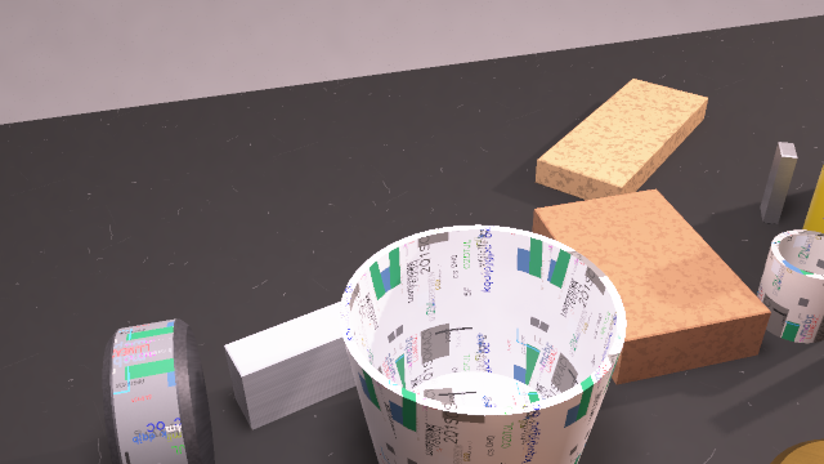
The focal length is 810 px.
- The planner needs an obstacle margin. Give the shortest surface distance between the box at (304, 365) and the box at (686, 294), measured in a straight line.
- approximately 12.2 cm
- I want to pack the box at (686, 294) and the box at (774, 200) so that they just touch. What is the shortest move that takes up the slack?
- approximately 7.9 cm
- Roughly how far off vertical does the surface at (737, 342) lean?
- approximately 0°
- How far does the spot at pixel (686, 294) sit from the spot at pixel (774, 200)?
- approximately 14.7 cm
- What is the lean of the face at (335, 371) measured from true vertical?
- approximately 0°
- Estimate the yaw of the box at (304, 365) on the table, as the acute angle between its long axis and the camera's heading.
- approximately 61°
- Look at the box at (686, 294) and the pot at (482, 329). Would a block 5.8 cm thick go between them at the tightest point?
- no
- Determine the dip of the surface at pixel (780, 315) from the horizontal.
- approximately 89°
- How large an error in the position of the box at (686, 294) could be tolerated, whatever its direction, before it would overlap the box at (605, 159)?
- approximately 2.6 cm
